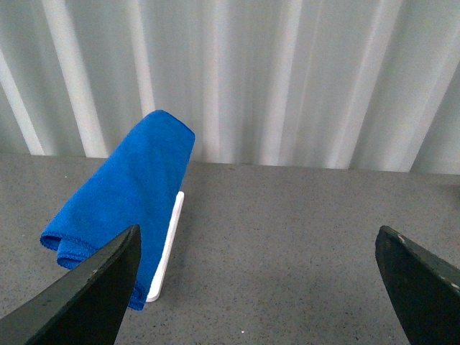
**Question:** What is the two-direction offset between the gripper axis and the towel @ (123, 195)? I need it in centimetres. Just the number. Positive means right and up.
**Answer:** (-13.1, -11.4)

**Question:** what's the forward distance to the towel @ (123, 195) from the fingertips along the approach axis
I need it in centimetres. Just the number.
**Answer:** 19.8

